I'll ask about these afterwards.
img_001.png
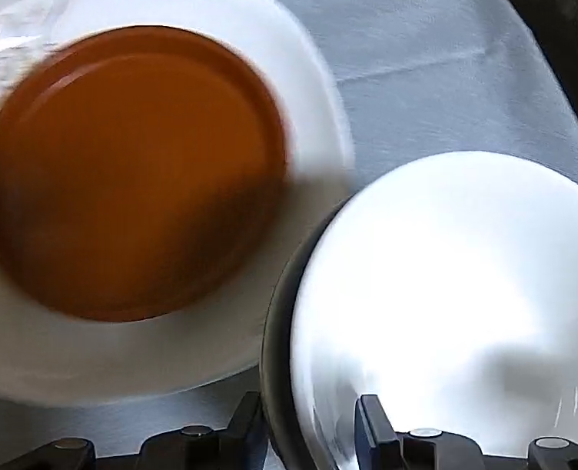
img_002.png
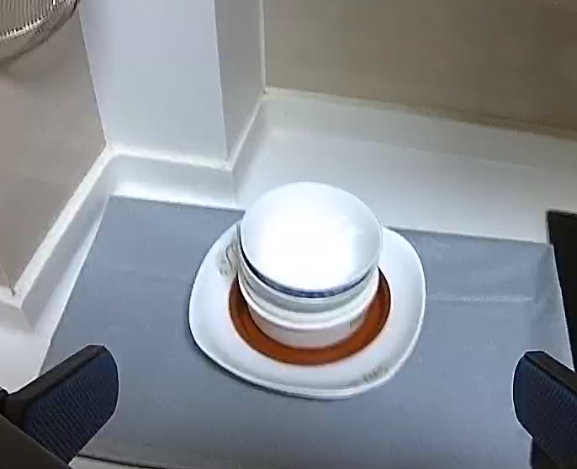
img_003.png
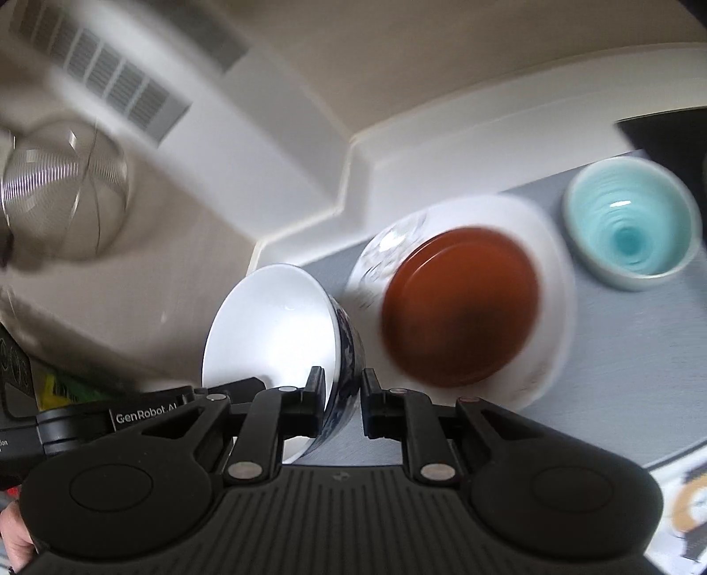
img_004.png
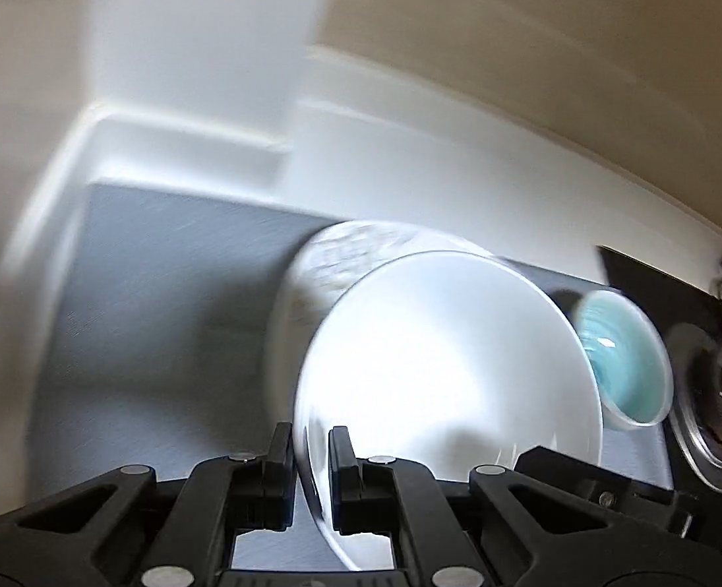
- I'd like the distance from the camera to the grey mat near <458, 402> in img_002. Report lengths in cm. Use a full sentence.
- Measured from the camera, the grey mat near <458, 402> in img_002 is 53.3 cm away.
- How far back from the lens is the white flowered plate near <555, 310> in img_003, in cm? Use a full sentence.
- Looking through the camera, the white flowered plate near <555, 310> in img_003 is about 20.6 cm away.
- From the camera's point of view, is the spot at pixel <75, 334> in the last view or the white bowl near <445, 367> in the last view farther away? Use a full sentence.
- Of the white bowl near <445, 367> in the last view and the spot at pixel <75, 334> in the last view, the more remote from the camera is the spot at pixel <75, 334> in the last view.
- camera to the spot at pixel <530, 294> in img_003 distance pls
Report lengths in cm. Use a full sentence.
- The spot at pixel <530, 294> in img_003 appears at a camera distance of 22.8 cm.
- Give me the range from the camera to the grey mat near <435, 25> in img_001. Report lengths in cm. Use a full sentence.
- Relative to the camera, the grey mat near <435, 25> in img_001 sits at a depth of 32.3 cm.
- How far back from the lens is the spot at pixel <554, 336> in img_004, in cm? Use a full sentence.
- The spot at pixel <554, 336> in img_004 lies at roughly 17.4 cm from the camera.
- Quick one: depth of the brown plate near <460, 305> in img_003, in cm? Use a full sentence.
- The brown plate near <460, 305> in img_003 has a depth from the camera of 27.6 cm.
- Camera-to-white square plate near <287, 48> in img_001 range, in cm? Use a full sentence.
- The camera sees the white square plate near <287, 48> in img_001 at a depth of 26.6 cm.
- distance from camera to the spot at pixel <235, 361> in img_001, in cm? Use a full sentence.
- The spot at pixel <235, 361> in img_001 appears at a camera distance of 22.1 cm.
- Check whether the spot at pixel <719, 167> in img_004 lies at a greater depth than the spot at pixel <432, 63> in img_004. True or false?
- true
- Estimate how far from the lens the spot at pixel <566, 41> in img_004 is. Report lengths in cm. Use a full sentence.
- From where the picture was taken, the spot at pixel <566, 41> in img_004 is about 39.7 cm away.
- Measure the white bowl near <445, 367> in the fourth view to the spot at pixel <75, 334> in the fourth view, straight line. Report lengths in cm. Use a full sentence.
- The real-world distance between the white bowl near <445, 367> in the fourth view and the spot at pixel <75, 334> in the fourth view is approximately 21.2 cm.
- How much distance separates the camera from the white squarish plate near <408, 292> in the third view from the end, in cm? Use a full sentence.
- Measured from the camera, the white squarish plate near <408, 292> in the third view from the end is 58.0 cm away.
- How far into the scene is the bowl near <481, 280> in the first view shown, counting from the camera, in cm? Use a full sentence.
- In camera coordinates, the bowl near <481, 280> in the first view shown has a depth of 16.6 cm.
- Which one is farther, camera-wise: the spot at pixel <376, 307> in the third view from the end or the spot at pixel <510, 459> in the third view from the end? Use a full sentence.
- Seen from the camera, of the spot at pixel <376, 307> in the third view from the end and the spot at pixel <510, 459> in the third view from the end the further one is the spot at pixel <376, 307> in the third view from the end.
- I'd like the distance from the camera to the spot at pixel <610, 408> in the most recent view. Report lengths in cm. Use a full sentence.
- The distance between the lens and the spot at pixel <610, 408> in the most recent view is 33.0 cm.
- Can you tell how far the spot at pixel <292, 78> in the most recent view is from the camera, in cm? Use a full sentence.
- The spot at pixel <292, 78> in the most recent view lies at roughly 30.0 cm from the camera.
